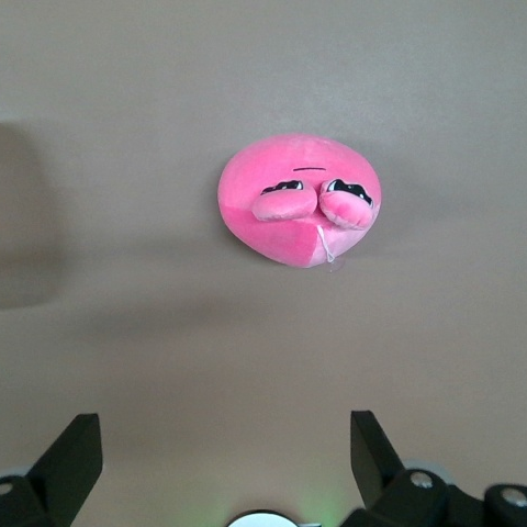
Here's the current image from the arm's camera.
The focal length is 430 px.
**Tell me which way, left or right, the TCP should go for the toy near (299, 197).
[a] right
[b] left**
a

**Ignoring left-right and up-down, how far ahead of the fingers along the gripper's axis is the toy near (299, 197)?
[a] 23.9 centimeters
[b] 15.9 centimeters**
a

